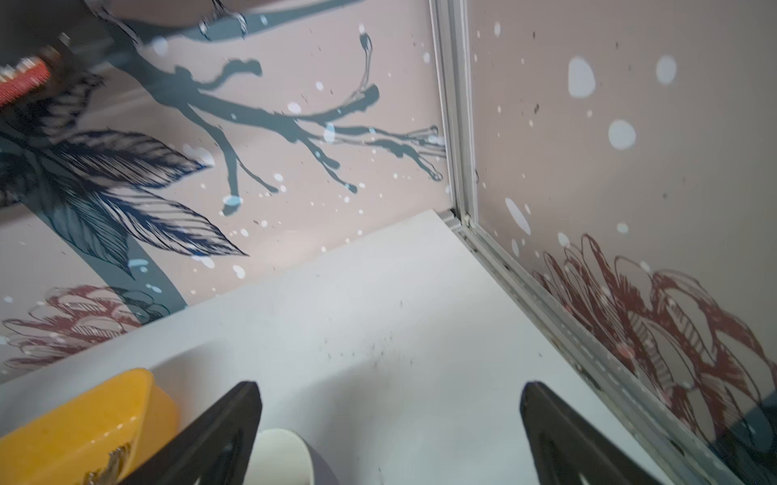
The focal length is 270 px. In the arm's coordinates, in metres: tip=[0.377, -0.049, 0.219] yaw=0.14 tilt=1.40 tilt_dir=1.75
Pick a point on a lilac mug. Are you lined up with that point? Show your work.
Lilac mug: pixel (281, 458)
Where the gripper would land if it went straight down: below the picture
Error right in the picture ≈ -0.109 m
Error up in the picture ≈ 0.024 m
Picture right, in the arm's axes = (cos(yaw), sin(yaw)) = (cos(0.14), sin(0.14)) = (0.990, 0.140)
Picture up, in the arm's axes = (-sin(yaw), cos(yaw)) = (-0.140, 0.990)
Move = error right × picture right + error up × picture up = -0.109 × (0.990, 0.140) + 0.024 × (-0.140, 0.990) = (-0.111, 0.008) m
Goal = tip + move = (0.377, -0.049) + (-0.111, 0.008) = (0.266, -0.041) m
Distance to move = √((-0.111)² + 0.008²) = 0.111 m
Lined up (within 0.02 m)? 0.111 ≥ 0.02, so no
